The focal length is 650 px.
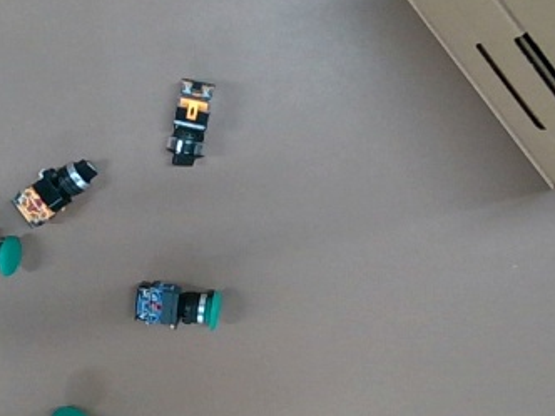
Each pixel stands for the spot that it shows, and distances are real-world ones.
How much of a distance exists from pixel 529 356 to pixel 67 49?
21.18 inches

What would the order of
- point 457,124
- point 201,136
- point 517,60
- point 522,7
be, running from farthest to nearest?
point 457,124, point 201,136, point 517,60, point 522,7

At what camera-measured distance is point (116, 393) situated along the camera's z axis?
0.643 metres

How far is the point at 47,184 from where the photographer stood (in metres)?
0.580

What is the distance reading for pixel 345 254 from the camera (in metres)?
0.631

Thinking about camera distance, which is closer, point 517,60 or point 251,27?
point 517,60

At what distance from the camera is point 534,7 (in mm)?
397

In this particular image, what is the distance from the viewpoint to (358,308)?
2.102 ft

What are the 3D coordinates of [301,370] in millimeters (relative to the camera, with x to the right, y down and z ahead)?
(24, 164, 649)

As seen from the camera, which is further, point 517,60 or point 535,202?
point 535,202

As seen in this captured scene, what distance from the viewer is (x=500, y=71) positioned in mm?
523

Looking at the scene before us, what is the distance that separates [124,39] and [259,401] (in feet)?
1.236

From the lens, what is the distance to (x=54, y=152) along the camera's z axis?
23.62 inches

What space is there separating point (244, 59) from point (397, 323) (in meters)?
0.295

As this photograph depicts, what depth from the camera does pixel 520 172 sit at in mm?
625

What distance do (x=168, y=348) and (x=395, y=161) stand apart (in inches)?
11.32

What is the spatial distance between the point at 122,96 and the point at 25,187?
5.05 inches

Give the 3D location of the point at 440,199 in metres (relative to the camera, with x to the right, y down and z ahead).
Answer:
(0.154, -0.007, 0.626)

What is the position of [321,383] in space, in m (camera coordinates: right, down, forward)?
(0.045, 0.179, 0.653)

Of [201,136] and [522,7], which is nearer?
[522,7]

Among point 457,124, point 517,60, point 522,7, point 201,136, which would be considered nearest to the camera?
point 522,7

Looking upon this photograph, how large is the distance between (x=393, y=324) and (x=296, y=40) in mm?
289

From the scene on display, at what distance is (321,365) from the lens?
2.129ft
